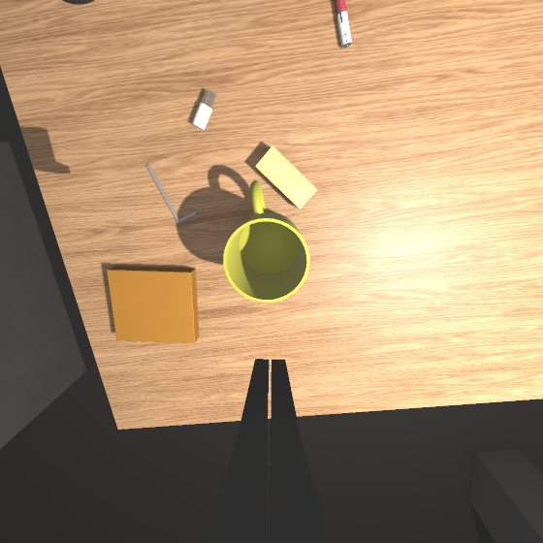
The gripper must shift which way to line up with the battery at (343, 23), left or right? right
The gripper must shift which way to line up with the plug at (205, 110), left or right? left
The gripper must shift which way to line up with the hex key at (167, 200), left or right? left
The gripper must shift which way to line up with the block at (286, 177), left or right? right
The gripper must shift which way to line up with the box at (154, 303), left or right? left
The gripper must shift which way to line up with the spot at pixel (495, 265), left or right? right
